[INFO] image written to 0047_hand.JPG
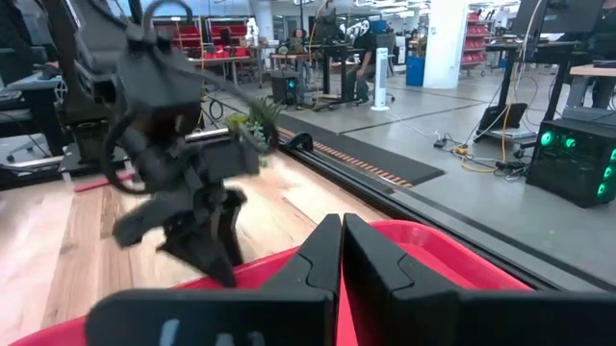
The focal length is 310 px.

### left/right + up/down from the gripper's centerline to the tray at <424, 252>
right: 4.8 inches and down: 6.2 inches

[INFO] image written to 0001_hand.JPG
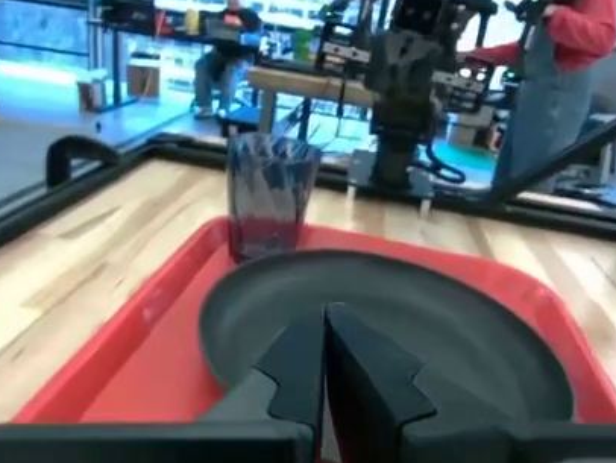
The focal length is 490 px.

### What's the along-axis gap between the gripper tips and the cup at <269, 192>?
approx. 13.2 inches

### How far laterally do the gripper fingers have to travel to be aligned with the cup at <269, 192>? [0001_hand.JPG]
left: 0.7 inches

